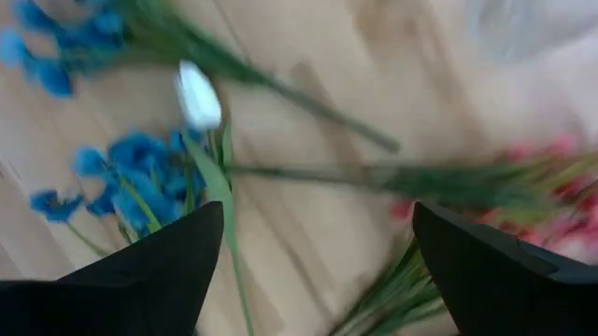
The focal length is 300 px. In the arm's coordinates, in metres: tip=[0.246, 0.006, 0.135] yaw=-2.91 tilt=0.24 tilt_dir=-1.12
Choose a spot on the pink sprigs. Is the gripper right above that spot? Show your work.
Pink sprigs: pixel (551, 187)
Going straight down, the gripper lands at: (319, 165)
Error right in the picture ≈ 0.160 m
Error up in the picture ≈ -0.009 m
Picture right, in the arm's axes = (cos(yaw), sin(yaw)) = (cos(-2.91), sin(-2.91)) = (-0.973, -0.230)
Picture up, in the arm's axes = (-sin(yaw), cos(yaw)) = (0.230, -0.973)
Move = error right × picture right + error up × picture up = 0.160 × (-0.973, -0.230) + (-0.009) × (0.230, -0.973) = (-0.158, -0.028) m
Goal = tip + move = (0.246, 0.006) + (-0.158, -0.028) = (0.088, -0.022) m
Length of the move = √((-0.158)² + (-0.028)²) = 0.160 m
Lined up (within 0.02 m)? 0.160 ≥ 0.02, so no
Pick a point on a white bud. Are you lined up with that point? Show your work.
White bud: pixel (199, 93)
Going straight down, the gripper lands at: (319, 165)
Error right in the picture ≈ -0.090 m
Error up in the picture ≈ 0.056 m
Picture right, in the arm's axes = (cos(yaw), sin(yaw)) = (cos(-2.91), sin(-2.91)) = (-0.973, -0.230)
Picture up, in the arm's axes = (-sin(yaw), cos(yaw)) = (0.230, -0.973)
Move = error right × picture right + error up × picture up = -0.090 × (-0.973, -0.230) + 0.056 × (0.230, -0.973) = (0.100, -0.034) m
Goal = tip + move = (0.246, 0.006) + (0.100, -0.034) = (0.346, -0.028) m
Length of the move = √(0.100² + (-0.034)²) = 0.106 m
Lined up (within 0.02 m)? 0.106 ≥ 0.02, so no
